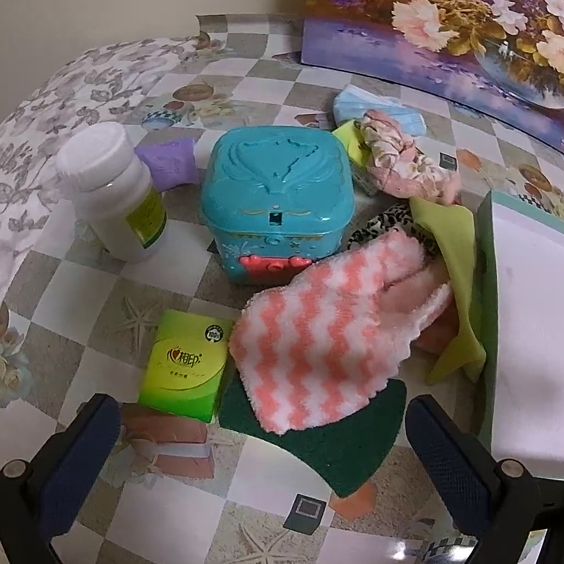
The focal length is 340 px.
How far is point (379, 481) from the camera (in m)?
0.181
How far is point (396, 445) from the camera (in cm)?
19.0
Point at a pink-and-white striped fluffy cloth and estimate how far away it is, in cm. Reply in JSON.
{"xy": [316, 345], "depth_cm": 15.1}
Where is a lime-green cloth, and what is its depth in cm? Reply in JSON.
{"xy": [453, 224], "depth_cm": 20.8}
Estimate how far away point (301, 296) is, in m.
0.160
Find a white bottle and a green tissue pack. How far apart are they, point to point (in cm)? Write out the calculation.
White bottle: at (109, 185), depth ≈ 18.4 cm
Green tissue pack: at (191, 345), depth ≈ 19.8 cm
Offset across the image ≈ 11.1 cm
Depth offset = 19.8 - 18.4 = 1.4 cm
Straight-line distance = √(offset across the image² + depth offset²) = √(11.1² + 1.4²) = 11.2 cm
